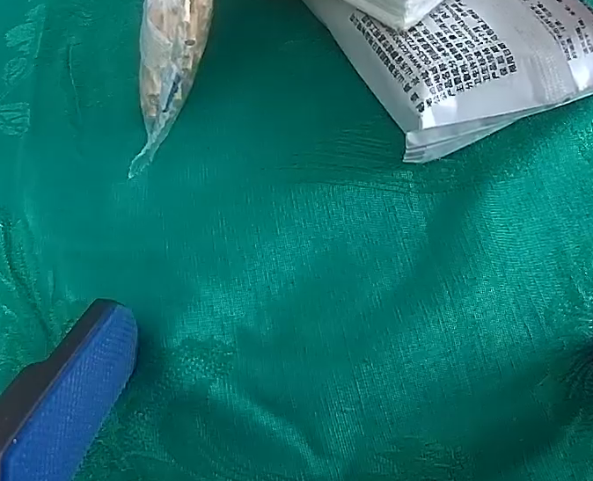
Can you measure the surface at column 16, row 113 to the grey printed pouch seen at column 488, row 64? Write None for anything that's not in the picture.
5.8 in
10 in: is the surface at column 430, row 213 farther than that from the camera? Return a boolean.
false
